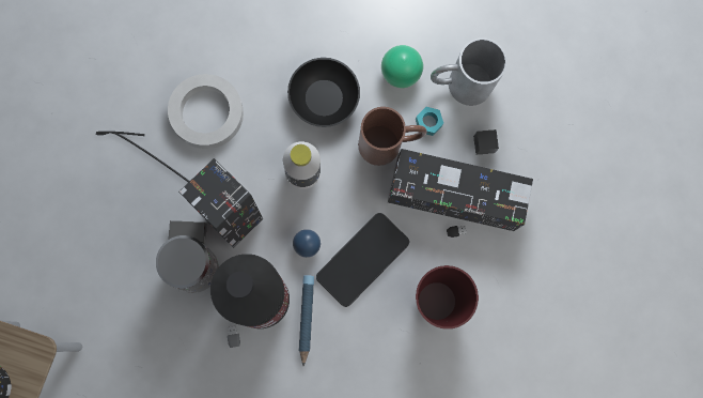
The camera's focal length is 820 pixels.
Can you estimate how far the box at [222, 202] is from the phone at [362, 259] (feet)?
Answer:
0.9
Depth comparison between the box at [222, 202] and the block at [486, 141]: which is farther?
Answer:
block
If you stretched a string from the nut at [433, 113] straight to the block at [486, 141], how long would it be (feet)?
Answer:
0.3
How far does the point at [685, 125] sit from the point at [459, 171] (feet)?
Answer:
1.3
